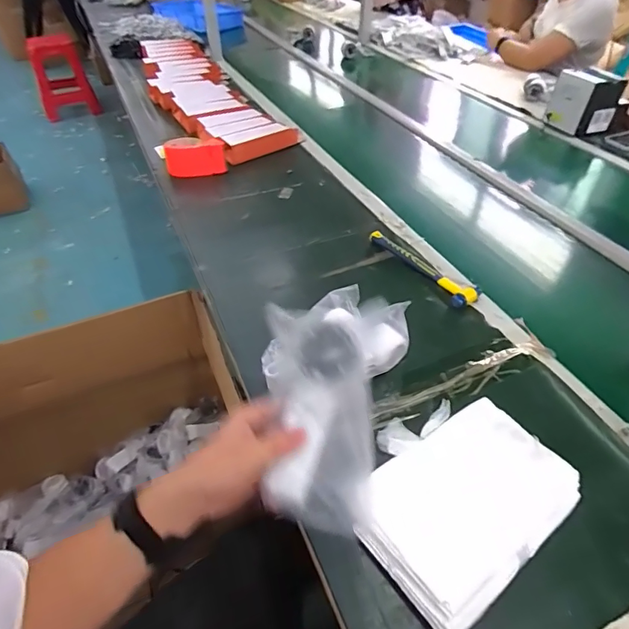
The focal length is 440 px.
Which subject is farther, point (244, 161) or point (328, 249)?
point (244, 161)

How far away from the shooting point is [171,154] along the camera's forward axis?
1.072m

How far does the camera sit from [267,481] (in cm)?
40.0

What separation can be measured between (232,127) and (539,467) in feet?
3.581

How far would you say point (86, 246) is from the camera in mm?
2127

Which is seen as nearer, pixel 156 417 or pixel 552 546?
pixel 552 546

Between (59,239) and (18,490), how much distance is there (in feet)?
4.622

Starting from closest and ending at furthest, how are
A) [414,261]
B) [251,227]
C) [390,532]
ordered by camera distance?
[390,532]
[414,261]
[251,227]

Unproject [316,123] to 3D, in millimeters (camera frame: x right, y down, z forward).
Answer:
(11, -859, 1971)

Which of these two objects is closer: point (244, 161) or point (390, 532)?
point (390, 532)

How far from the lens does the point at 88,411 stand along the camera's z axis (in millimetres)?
1040

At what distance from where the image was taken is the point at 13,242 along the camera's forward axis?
6.908 feet

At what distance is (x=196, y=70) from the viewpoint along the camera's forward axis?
1.538 metres

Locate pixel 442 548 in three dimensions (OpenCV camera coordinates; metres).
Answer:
(0.129, 0.235, 0.442)

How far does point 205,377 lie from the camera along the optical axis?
110.5 cm

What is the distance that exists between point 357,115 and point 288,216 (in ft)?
3.781

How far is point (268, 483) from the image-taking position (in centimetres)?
40.0

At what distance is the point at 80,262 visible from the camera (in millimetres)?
2133

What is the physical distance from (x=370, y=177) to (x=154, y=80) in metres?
1.013

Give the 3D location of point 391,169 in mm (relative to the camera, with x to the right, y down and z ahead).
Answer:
(352, -663, 2005)

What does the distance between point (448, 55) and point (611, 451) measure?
1741 millimetres

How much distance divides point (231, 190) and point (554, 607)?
37.67 inches

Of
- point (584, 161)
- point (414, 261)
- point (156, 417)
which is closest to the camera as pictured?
point (414, 261)
